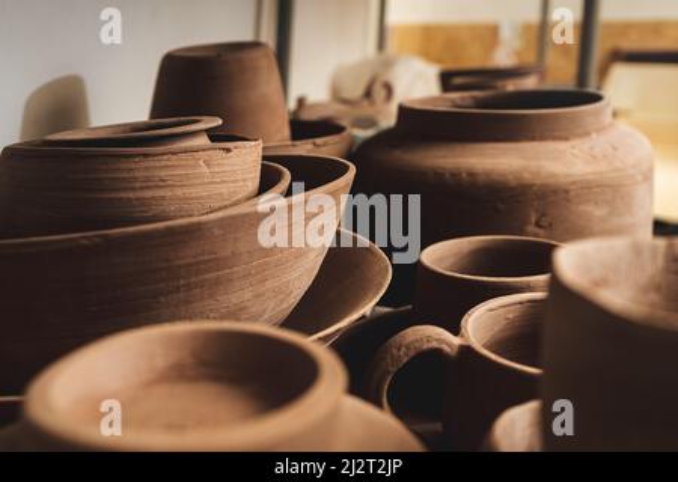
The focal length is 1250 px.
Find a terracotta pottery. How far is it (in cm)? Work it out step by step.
Position in the image: (513, 169)
Opposite edges: (356, 163), (651, 169)
Span in pixels = √((651 - 356)² + (169 - 163)²) = 295 px
Physical span ≈ 21.1 cm
Distance from the camera = focal length · physical span / span in pixels = 1250 · 21.1 / 295 = 89.4 cm
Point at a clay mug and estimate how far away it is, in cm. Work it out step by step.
Position in the image: (470, 365)
Opposite edges: (377, 404), (538, 336)
Span in pixels = √((538 - 377)² + (404 - 336)²) = 175 px
Physical span ≈ 9.4 cm
Distance from the camera = focal length · physical span / span in pixels = 1250 · 9.4 / 175 = 67.1 cm
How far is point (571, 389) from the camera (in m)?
0.532
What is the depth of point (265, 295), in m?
0.708
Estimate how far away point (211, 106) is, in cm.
97.2
